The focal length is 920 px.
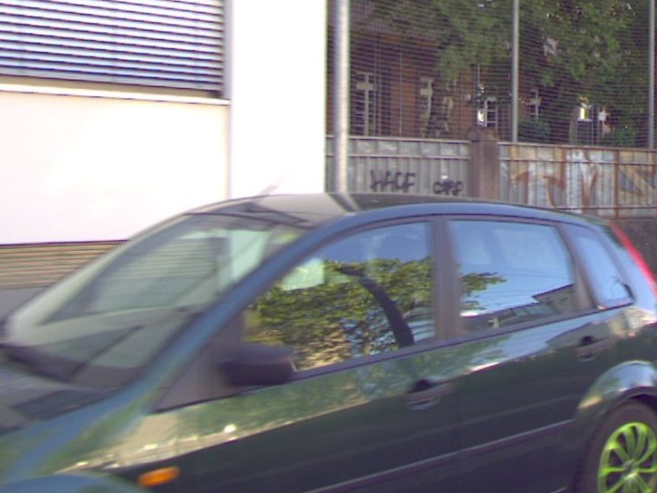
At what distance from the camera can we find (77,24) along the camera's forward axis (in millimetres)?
8032

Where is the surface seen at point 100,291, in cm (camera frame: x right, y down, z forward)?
(-83, 16, 364)

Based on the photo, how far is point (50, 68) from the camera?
8.04 m

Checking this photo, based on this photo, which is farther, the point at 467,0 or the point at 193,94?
the point at 467,0

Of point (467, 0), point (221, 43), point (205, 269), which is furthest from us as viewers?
point (467, 0)

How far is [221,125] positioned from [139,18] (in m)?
1.14

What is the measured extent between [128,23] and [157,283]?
5362mm

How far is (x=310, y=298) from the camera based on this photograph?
438 centimetres

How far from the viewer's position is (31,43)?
7.88 meters

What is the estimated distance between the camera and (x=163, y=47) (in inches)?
332

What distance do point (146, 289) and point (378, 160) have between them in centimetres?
676

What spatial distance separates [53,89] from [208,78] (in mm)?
1451

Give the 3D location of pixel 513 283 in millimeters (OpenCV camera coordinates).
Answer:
(882, 171, 4314)

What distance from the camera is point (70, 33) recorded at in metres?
8.03

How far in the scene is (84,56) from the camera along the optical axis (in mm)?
8071

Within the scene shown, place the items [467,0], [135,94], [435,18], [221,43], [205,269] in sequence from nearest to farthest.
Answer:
[205,269]
[135,94]
[221,43]
[467,0]
[435,18]

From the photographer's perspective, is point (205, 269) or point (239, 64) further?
point (239, 64)

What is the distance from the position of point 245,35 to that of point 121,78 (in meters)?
1.18

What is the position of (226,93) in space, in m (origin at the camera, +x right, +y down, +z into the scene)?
(-0.92, -1.38, 8.74)

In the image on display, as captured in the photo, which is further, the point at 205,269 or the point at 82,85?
the point at 82,85

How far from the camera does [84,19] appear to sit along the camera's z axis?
8.09 m

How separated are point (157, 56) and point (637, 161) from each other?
22.2 feet

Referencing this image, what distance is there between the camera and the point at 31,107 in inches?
309
